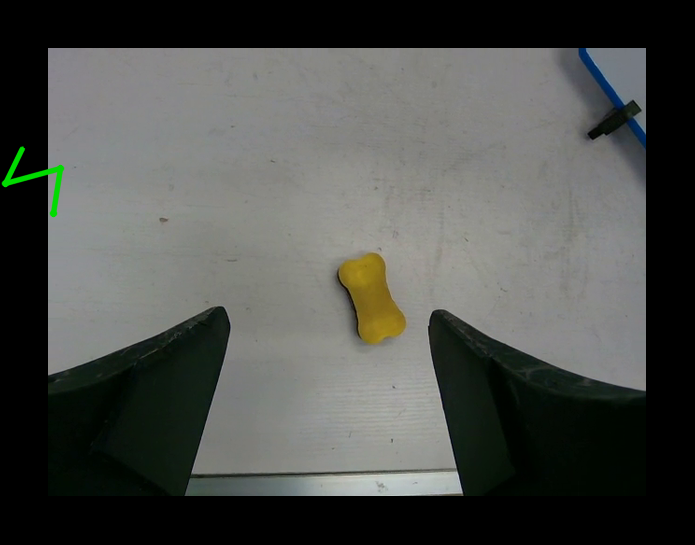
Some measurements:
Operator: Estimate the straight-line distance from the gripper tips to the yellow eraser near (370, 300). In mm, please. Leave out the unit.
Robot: 155
